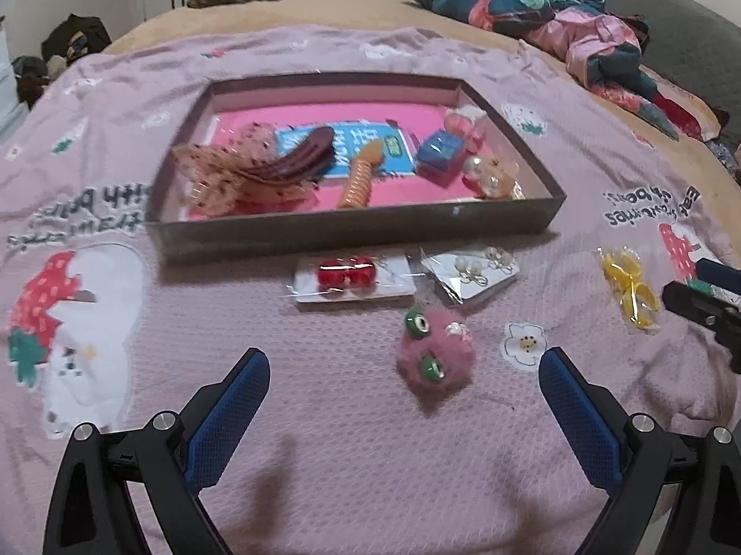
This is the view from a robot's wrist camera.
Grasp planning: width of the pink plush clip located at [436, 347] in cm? 3.7
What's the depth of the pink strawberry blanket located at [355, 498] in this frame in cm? 12.2
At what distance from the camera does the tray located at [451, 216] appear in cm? 21.6
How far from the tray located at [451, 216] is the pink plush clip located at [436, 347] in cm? 9.7
